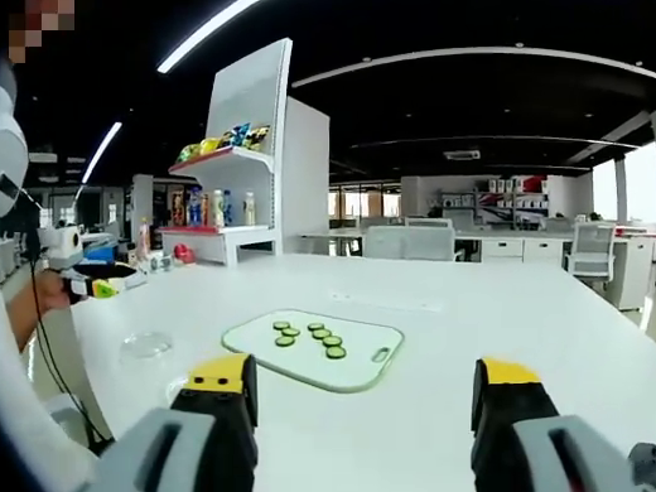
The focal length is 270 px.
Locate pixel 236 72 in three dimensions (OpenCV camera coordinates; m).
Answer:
(-0.701, -1.200, 1.517)

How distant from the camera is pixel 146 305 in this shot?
575 mm

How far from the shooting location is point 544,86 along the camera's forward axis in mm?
2130

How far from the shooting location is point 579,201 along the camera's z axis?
387.0 cm

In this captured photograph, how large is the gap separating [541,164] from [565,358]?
618.7 cm

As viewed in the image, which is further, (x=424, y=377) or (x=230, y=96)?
(x=230, y=96)

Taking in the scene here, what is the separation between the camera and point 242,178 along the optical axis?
1442 mm

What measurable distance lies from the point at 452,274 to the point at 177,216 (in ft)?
4.975

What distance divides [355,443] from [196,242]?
125.1 centimetres

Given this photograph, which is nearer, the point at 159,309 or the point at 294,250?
the point at 159,309

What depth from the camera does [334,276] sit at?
0.909 meters

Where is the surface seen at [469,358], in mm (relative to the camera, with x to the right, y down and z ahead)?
(203, 172, 328)

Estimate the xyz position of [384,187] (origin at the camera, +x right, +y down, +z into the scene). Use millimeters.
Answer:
(1153, -1220, 5337)

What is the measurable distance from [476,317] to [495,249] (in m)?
1.990

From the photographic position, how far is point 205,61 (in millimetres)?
2458

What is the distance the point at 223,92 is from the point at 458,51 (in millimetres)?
2332

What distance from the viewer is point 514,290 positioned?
587 mm

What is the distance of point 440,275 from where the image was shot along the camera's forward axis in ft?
2.788

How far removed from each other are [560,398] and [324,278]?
0.774 metres

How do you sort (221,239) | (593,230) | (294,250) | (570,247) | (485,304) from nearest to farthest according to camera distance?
1. (485,304)
2. (221,239)
3. (593,230)
4. (570,247)
5. (294,250)

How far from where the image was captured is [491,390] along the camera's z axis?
72 mm

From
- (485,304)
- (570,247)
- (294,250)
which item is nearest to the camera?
(485,304)

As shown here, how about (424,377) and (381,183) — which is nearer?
(424,377)
